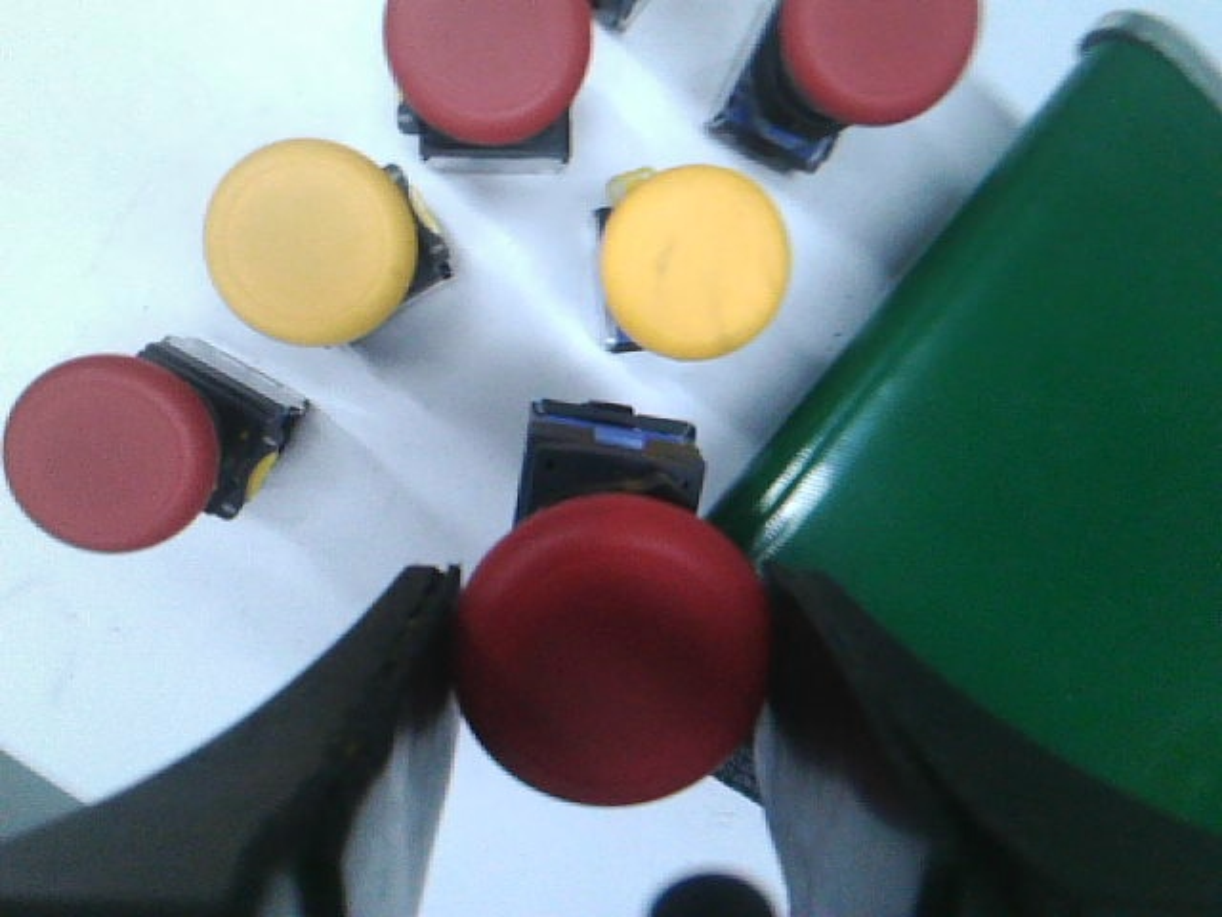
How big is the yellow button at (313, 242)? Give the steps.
Real size ≈ 3.8 cm
Edges: (205, 242), (415, 242)
Apparent size = 415 − 205 = 210 px
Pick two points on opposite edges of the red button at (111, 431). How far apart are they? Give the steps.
Real size ≈ 3.7 cm
Edges: (111, 356), (111, 551)
Apparent size = 551 − 356 = 195 px
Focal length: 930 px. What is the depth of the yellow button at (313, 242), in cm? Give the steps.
Depth = focal length × real size / apparent size = 930 × 3.8 / 210 = 16.8 cm
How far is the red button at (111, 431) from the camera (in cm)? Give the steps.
Depth = focal length × real size / apparent size = 930 × 3.7 / 195 = 17.6 cm
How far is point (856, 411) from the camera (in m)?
0.20
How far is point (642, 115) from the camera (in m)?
0.25
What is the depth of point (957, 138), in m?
0.26
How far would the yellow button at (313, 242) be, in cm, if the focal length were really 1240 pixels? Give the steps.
Depth = focal length × real size / apparent size = 1240 × 3.8 / 210 = 22.4 cm
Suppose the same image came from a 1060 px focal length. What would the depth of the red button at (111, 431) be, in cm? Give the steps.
Depth = focal length × real size / apparent size = 1060 × 3.7 / 195 = 20.1 cm
